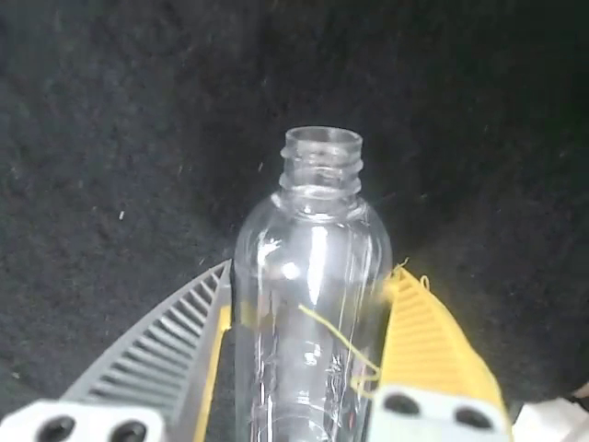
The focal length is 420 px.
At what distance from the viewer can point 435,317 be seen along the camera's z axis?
0.10 meters

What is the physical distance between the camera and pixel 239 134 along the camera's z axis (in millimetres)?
124

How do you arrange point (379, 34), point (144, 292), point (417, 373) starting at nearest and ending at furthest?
1. point (417, 373)
2. point (379, 34)
3. point (144, 292)

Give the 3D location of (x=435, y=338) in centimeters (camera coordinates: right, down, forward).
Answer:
(3.5, 2.8, 9.8)

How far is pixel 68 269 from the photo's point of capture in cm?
14.6

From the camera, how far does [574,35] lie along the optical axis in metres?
0.11

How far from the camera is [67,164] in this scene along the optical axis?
0.13 m

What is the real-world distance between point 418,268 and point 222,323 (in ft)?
0.22

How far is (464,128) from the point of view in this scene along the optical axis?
4.71 inches

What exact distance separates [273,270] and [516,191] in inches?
3.05

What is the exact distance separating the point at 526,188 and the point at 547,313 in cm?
4.6

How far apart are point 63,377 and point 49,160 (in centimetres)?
8.8

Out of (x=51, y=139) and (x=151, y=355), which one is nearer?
(x=151, y=355)

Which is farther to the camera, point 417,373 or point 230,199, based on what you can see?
point 230,199

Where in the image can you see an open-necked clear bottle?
(317, 213)

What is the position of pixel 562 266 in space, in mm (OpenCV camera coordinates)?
(89, 16, 134)

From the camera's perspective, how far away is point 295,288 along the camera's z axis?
0.10 meters

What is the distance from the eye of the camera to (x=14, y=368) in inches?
6.46
